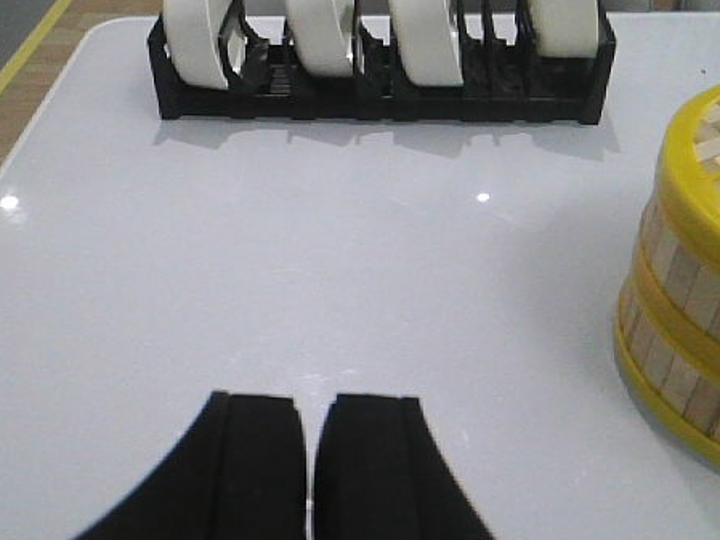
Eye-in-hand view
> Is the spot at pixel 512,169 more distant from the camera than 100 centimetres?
no
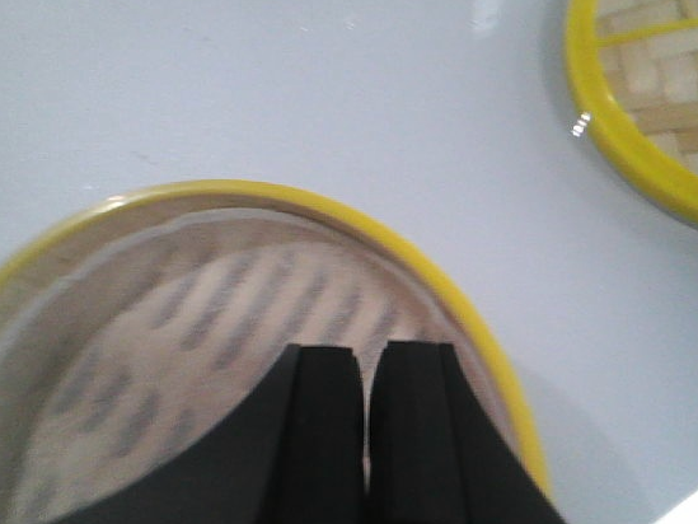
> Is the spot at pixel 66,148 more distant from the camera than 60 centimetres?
no
